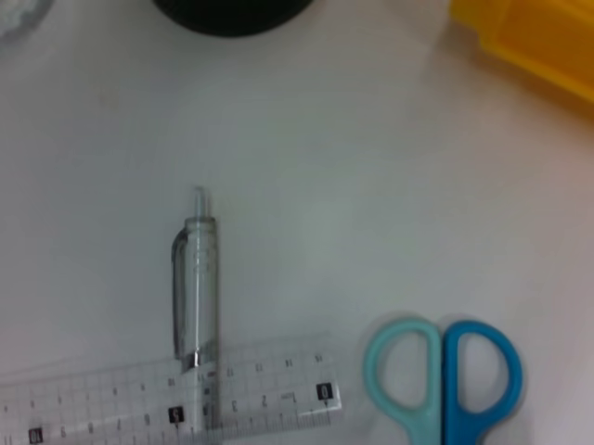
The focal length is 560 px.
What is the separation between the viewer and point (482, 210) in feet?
0.668

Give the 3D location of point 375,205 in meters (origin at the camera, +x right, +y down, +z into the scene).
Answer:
(0.026, -0.007, 0.205)

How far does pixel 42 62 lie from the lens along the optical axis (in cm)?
21.7

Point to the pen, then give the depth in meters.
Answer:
(196, 288), 0.197 meters

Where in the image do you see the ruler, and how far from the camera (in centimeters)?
(187, 400), 19.1 centimeters

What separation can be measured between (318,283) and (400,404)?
0.164 ft

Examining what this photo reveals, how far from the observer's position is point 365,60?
0.698ft

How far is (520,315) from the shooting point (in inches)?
7.79

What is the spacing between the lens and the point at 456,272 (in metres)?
0.201

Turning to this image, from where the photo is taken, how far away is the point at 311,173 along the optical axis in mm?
207

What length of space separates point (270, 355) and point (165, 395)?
3.8 centimetres

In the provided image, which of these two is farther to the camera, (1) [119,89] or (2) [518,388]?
(1) [119,89]

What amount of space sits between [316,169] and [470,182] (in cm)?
5.6

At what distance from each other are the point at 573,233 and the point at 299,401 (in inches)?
4.47

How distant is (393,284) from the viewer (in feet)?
0.659

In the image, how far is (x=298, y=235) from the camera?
204 millimetres

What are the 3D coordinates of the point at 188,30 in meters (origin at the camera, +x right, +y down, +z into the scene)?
(-0.044, -0.074, 0.217)
